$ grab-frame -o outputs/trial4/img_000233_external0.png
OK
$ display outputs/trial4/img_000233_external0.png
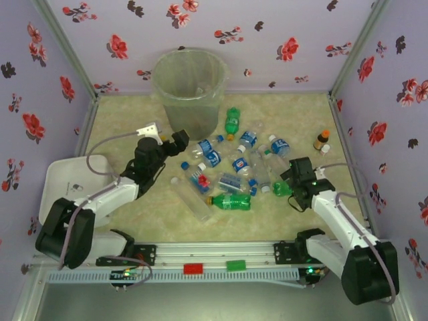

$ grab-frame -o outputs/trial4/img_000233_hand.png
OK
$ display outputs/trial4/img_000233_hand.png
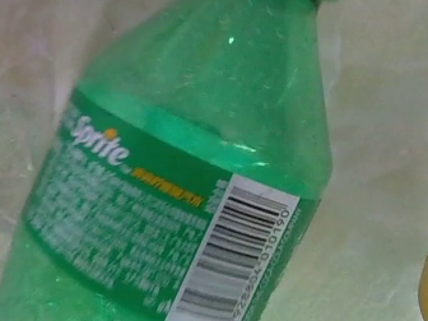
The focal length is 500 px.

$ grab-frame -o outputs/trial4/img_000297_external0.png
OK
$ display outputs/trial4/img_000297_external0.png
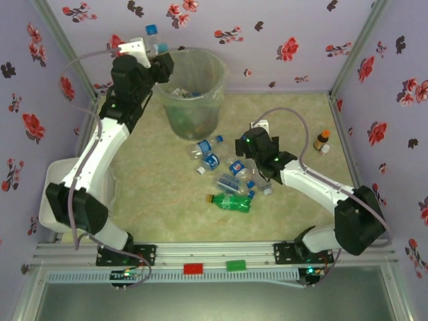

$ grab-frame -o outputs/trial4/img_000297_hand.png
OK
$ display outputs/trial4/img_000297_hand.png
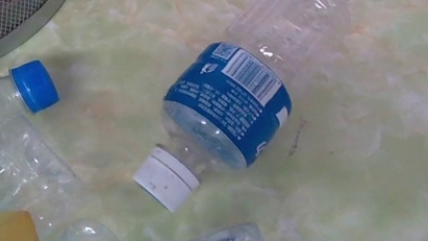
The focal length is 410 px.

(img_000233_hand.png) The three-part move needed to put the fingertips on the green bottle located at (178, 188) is 0 millimetres right, 18 millimetres up and 4 millimetres forward.
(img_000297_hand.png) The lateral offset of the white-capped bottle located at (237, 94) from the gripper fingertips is 2 millimetres right.
